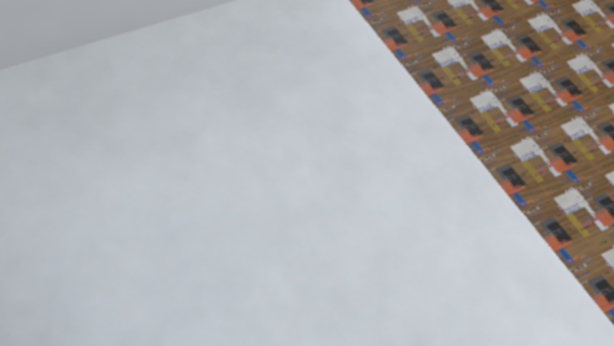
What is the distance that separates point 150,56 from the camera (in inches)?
37.88

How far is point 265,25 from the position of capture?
102.1 cm

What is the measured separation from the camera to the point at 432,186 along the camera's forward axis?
0.92 metres

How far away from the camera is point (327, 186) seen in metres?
0.90

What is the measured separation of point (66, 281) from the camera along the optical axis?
0.79 m

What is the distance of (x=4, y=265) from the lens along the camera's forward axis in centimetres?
78.4
